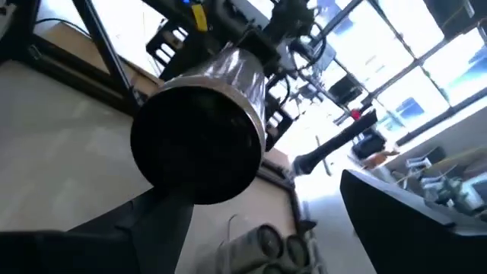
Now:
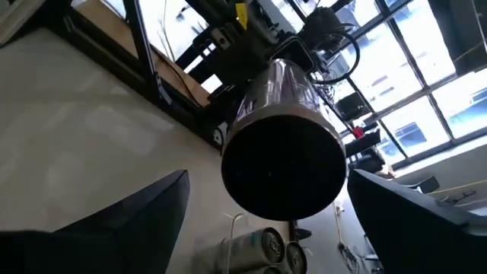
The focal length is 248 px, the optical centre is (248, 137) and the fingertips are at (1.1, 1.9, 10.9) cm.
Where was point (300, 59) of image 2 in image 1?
[259, 48]
